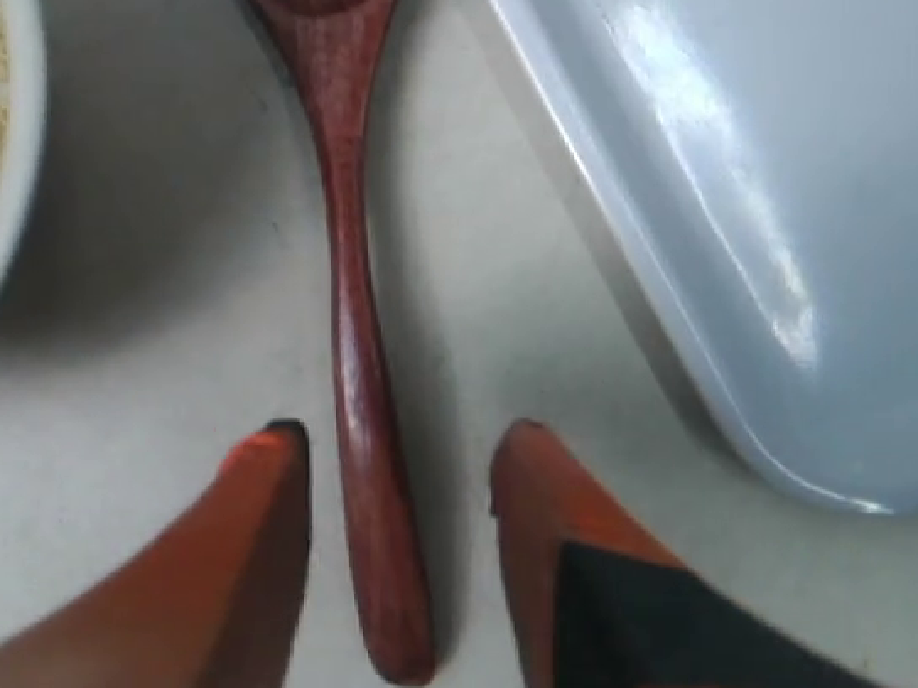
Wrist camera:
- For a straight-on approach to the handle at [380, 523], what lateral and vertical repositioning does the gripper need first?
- 6 millimeters left and 28 millimeters down, then it's aligned.
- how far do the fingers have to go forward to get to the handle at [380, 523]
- Around 26 millimeters to go.
